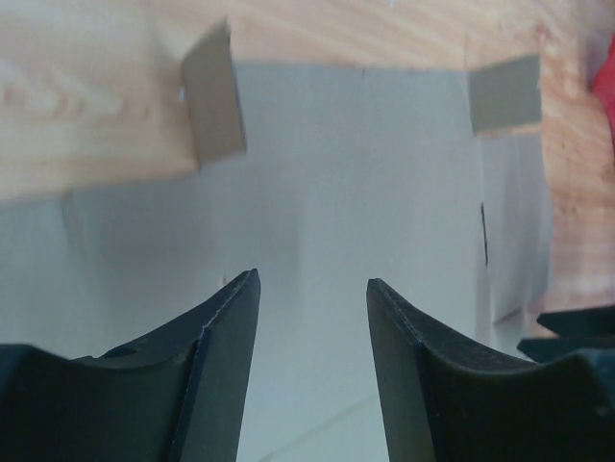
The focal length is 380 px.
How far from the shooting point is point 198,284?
8.12 inches

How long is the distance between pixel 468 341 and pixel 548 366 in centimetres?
4.8

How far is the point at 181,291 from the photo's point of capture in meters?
0.201

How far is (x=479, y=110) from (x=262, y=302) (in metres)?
0.258

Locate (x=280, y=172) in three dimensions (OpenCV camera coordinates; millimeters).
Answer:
(-21, -38, 232)

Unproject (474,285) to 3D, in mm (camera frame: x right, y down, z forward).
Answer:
(150, 47, 348)

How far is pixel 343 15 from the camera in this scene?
0.841 ft

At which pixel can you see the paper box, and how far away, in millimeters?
(347, 183), 262 millimeters

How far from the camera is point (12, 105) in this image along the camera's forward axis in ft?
0.525

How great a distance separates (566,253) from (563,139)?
0.453 ft

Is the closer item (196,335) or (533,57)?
(196,335)

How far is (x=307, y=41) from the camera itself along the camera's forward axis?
241 mm

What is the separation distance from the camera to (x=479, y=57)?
34.4 cm

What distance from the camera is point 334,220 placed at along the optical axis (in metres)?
0.256

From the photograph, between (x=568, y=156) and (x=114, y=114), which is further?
(x=568, y=156)

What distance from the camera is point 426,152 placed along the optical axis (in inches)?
12.05

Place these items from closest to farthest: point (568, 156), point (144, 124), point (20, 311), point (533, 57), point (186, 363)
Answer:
point (186, 363)
point (20, 311)
point (144, 124)
point (533, 57)
point (568, 156)

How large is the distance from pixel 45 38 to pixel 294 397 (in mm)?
234
